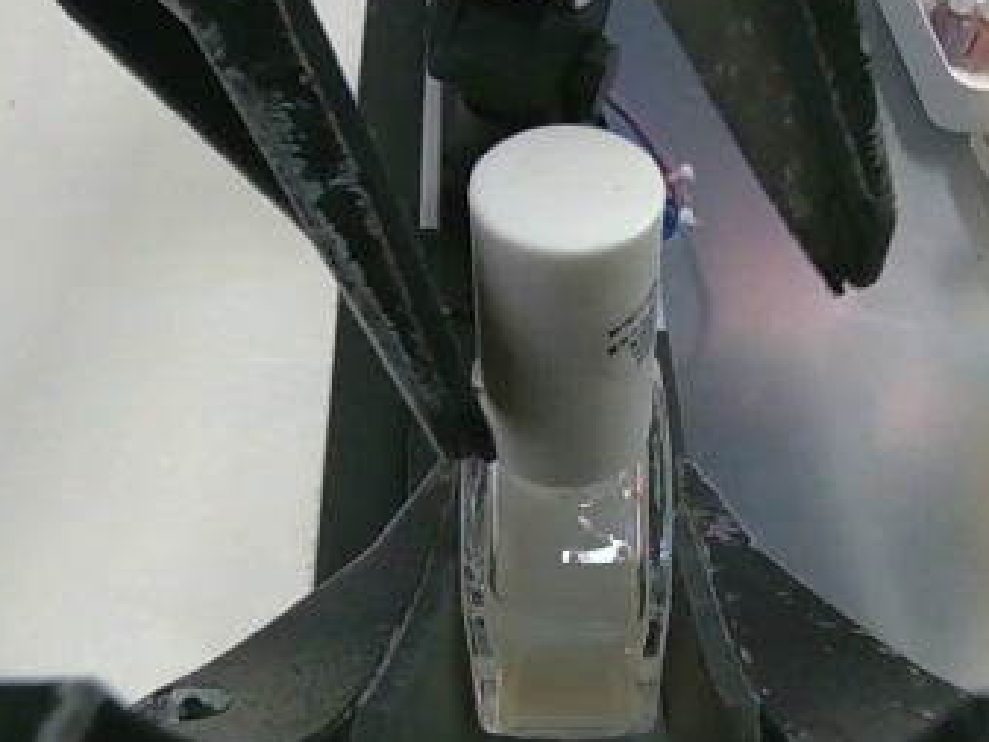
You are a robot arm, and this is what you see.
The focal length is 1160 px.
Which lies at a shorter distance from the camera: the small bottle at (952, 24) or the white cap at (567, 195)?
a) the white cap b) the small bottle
a)

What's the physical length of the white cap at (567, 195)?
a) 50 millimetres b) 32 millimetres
b)

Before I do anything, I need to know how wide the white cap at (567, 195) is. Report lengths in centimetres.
1.5 centimetres.

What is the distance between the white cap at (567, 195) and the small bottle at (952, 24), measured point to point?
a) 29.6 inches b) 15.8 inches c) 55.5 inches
a)

